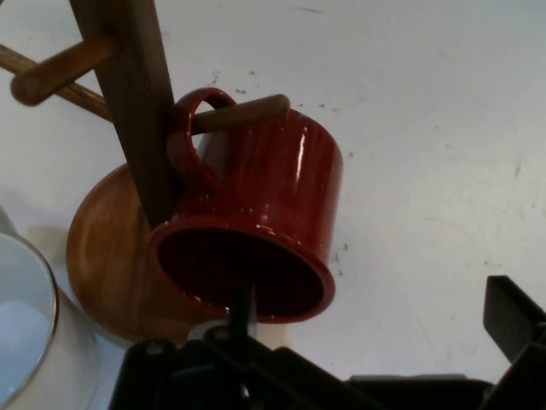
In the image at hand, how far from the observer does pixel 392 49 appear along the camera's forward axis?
1.563 feet

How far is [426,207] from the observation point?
389 millimetres

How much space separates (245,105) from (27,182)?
0.25 meters

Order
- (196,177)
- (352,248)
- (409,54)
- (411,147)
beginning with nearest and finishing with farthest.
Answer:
(196,177) < (352,248) < (411,147) < (409,54)

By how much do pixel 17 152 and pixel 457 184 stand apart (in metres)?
0.34

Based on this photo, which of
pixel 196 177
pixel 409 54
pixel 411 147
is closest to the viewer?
pixel 196 177

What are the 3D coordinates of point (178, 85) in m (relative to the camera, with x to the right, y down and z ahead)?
(-0.082, -0.103, 0.449)

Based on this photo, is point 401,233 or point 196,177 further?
point 401,233

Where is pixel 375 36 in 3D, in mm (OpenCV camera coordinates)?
(96, -157, 486)

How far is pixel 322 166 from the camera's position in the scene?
10.86 inches

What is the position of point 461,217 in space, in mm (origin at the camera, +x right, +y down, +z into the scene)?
(140, 10, 385)

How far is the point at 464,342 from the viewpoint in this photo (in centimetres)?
33.6

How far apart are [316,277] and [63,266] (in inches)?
7.72

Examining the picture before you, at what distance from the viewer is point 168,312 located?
1.099 feet

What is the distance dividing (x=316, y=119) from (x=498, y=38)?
199mm

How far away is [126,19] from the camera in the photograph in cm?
18.7

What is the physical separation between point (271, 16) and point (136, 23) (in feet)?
1.09

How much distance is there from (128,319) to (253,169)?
146 mm

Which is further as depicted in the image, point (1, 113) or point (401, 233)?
point (1, 113)

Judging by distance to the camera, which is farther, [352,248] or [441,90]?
[441,90]

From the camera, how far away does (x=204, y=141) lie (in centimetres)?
27.9

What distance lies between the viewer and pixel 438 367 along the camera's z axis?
0.33m

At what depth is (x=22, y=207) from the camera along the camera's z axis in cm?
38.4
